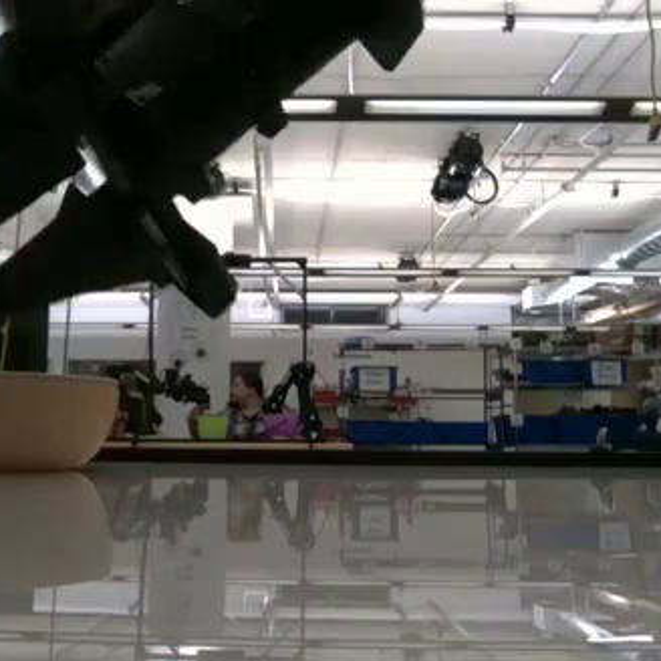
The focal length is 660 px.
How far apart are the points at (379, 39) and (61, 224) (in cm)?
15.4
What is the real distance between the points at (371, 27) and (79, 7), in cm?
13.7
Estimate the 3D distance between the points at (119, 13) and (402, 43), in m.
0.11
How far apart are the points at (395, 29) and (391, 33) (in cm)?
0.4
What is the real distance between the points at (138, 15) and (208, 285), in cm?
10.9
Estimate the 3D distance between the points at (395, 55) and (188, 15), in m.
0.09
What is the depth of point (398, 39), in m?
0.27
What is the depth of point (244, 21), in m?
0.23
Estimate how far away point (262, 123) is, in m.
0.26
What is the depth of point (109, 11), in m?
0.25
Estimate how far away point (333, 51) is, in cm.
26.3
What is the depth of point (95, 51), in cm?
24.4
